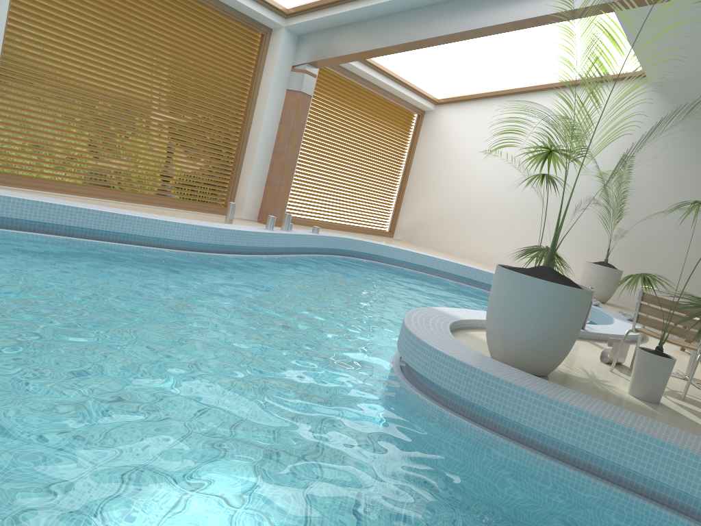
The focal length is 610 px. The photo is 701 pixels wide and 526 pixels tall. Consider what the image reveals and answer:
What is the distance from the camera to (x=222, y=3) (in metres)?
8.58

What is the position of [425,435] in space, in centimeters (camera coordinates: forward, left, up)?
(323, -40, -92)

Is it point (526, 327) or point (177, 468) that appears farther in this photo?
point (526, 327)

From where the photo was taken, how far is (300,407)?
3.19 metres

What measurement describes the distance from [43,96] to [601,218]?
29.1 ft

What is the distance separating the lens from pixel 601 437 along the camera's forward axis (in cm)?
317

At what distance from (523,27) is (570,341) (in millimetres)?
5379

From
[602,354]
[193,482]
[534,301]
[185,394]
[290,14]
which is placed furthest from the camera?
[290,14]

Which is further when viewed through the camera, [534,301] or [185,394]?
[534,301]

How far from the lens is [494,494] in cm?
273

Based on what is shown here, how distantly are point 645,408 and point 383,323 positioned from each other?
248 cm

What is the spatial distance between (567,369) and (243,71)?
7.16m

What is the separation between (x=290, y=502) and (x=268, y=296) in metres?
3.55

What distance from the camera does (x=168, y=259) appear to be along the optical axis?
20.7ft

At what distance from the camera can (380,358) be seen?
14.8ft

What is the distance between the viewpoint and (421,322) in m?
4.48

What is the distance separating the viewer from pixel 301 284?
22.2 feet

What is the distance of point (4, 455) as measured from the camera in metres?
2.10

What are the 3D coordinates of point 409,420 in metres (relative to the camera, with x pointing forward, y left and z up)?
(3.39, -0.33, -0.88)

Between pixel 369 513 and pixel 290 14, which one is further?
pixel 290 14

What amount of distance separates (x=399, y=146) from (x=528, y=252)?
9574 mm

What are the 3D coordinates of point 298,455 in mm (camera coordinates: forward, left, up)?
(2643, 228, -836)

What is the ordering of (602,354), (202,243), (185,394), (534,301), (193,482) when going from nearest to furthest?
(193,482), (185,394), (534,301), (602,354), (202,243)
